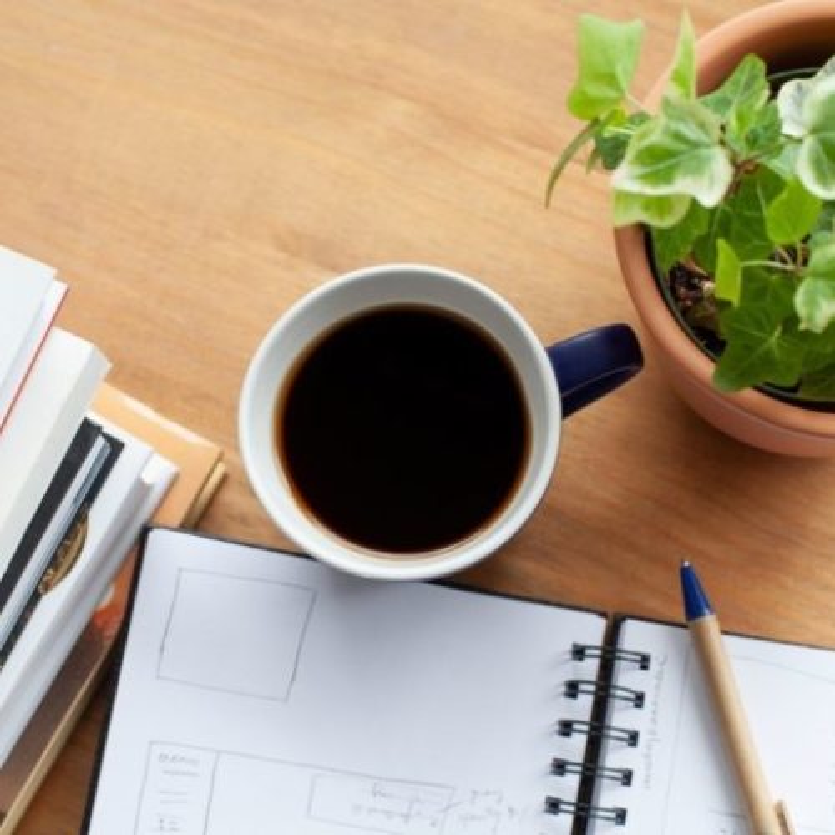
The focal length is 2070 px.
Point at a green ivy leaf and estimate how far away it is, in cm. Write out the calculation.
Pixel: (677, 156)
Edges: (615, 172), (722, 147)
Size in the image = sqrt((722 - 615)^2 + (172 - 147)^2) = 110 px
Physical size ≈ 2.8 cm
Distance = focal length * physical size / size in the image = 2070 * 2.8 / 110 = 52.7 cm
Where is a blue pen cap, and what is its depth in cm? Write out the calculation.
Pixel: (693, 595)
Edges: (685, 563), (700, 617)
Size in the image = sqrt((700 - 685)^2 + (617 - 563)^2) = 56 px
Physical size ≈ 1.7 cm
Distance = focal length * physical size / size in the image = 2070 * 1.7 / 56 = 62.8 cm
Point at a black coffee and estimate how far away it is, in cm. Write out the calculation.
Pixel: (403, 430)
Edges: (276, 423), (526, 436)
Size in the image = sqrt((526 - 276)^2 + (436 - 423)^2) = 250 px
Physical size ≈ 7.8 cm
Distance = focal length * physical size / size in the image = 2070 * 7.8 / 250 = 64.6 cm
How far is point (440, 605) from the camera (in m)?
0.658
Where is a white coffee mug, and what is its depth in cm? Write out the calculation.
Pixel: (473, 304)
Edges: (242, 448), (640, 351)
Size in the image = sqrt((640 - 242)^2 + (448 - 351)^2) = 410 px
Physical size ≈ 12.2 cm
Distance = focal length * physical size / size in the image = 2070 * 12.2 / 410 = 61.6 cm
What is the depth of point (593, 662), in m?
0.654
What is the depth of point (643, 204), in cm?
52.8
